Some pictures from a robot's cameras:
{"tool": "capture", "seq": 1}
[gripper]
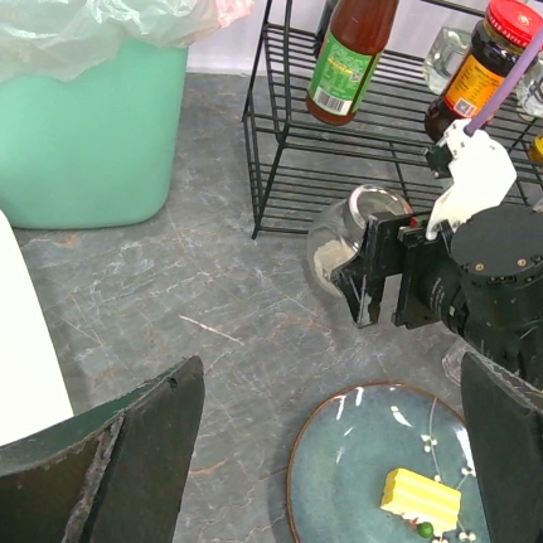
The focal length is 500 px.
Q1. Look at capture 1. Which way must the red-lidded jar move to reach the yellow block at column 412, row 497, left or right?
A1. Left.

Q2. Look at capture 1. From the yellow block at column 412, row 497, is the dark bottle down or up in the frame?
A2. Up.

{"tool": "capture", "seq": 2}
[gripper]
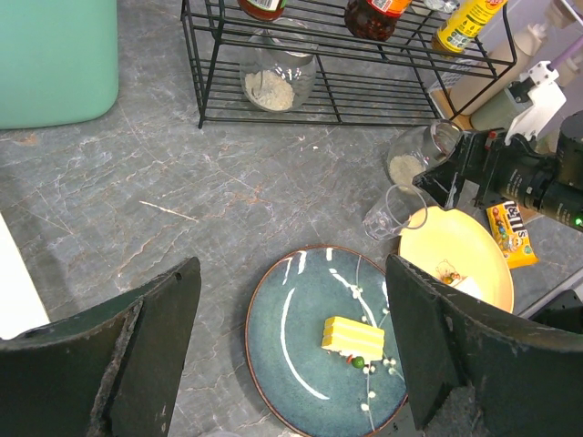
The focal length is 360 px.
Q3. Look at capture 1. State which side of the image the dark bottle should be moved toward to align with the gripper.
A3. Left.

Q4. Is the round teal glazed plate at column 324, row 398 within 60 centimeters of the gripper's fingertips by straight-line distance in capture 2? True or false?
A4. True.

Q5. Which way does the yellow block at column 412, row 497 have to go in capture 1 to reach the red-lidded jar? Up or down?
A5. Up.

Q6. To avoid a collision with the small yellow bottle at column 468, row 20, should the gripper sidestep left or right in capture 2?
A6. Left.

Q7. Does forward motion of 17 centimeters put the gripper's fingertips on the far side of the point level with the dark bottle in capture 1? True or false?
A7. False.

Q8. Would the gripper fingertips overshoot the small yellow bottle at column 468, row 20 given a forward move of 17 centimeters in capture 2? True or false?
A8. False.

